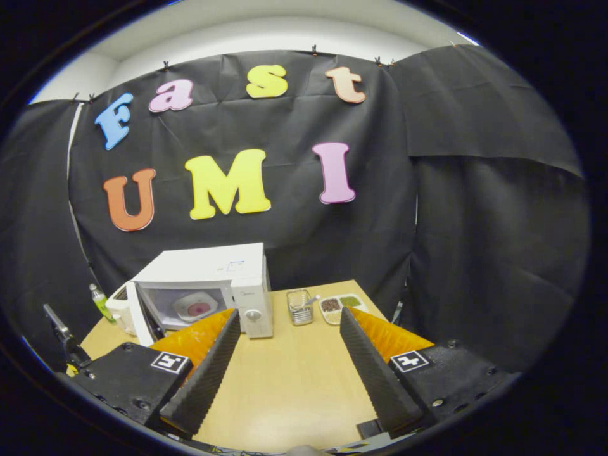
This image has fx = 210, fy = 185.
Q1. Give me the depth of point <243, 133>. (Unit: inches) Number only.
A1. 31.1

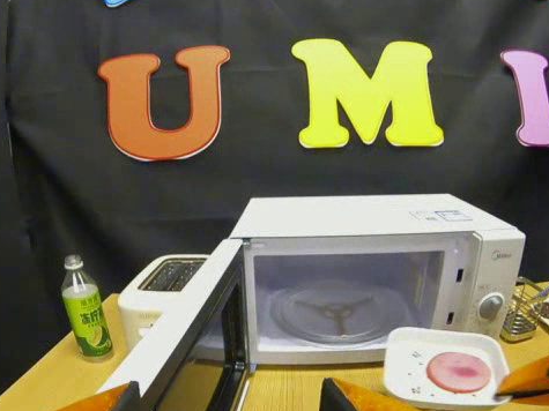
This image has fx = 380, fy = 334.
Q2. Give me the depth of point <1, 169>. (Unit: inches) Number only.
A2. 26.8

